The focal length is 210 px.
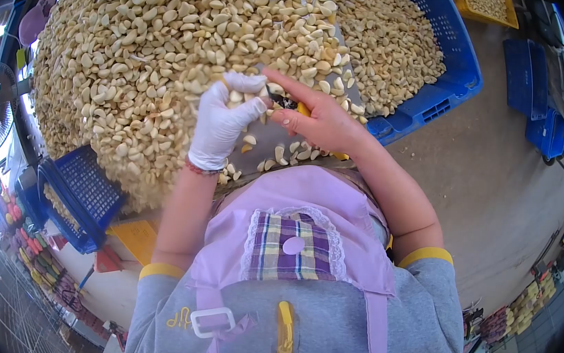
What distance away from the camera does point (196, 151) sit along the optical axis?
0.26m

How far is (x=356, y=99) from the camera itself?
13.88 inches

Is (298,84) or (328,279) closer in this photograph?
(328,279)

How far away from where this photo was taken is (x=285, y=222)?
211mm

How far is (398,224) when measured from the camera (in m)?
0.29

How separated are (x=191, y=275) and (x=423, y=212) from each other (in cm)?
32.5

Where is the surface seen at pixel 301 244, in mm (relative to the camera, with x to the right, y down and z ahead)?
(16, 57, 172)

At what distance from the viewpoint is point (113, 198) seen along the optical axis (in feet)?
1.24

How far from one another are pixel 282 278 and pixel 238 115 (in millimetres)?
176

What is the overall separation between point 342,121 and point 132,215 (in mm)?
599

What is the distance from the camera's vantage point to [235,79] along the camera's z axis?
22.8 centimetres

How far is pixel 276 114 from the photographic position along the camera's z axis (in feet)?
0.79

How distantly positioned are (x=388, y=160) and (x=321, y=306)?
0.659ft

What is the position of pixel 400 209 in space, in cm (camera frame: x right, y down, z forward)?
(17.4, 4.8, 27.5)

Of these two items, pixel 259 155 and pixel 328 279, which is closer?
pixel 328 279

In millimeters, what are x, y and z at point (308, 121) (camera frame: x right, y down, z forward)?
(31, -63, 240)

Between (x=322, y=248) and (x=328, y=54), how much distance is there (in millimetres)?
290

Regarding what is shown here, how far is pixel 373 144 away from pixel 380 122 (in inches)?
10.40

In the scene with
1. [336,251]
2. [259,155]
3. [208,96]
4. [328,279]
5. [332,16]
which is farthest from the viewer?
[259,155]

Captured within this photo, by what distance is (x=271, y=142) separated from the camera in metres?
0.42

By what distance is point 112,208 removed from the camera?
370 millimetres

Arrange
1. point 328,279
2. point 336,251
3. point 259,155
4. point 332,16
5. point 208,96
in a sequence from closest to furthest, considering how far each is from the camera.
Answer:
1. point 328,279
2. point 336,251
3. point 208,96
4. point 332,16
5. point 259,155
